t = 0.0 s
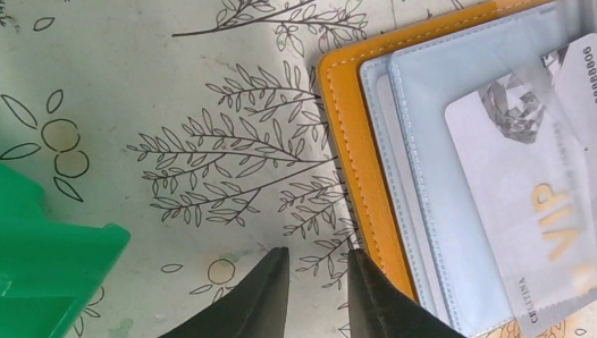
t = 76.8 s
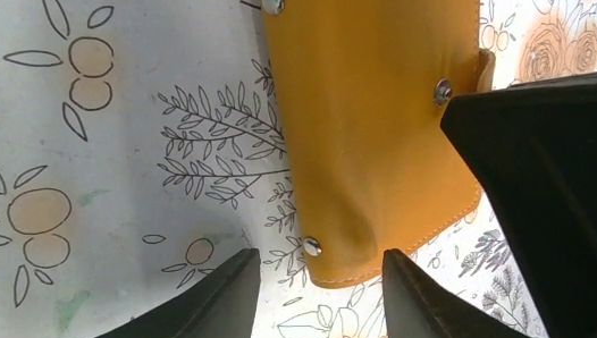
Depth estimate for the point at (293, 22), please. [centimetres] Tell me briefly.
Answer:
Roughly 12.3 centimeters from the viewpoint.
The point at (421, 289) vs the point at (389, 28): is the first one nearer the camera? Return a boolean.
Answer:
True
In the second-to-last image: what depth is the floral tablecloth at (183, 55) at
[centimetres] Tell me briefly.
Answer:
It's 13.5 centimeters away.
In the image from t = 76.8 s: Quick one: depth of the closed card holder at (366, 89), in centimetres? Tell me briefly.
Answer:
Roughly 13.5 centimeters.
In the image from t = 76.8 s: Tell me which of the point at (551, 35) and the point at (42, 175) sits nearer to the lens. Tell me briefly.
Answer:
I'd say the point at (42, 175).
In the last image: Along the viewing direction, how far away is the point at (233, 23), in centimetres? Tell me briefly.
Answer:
Roughly 13.0 centimeters.
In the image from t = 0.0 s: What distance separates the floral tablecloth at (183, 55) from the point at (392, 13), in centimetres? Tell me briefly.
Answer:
6.0 centimeters
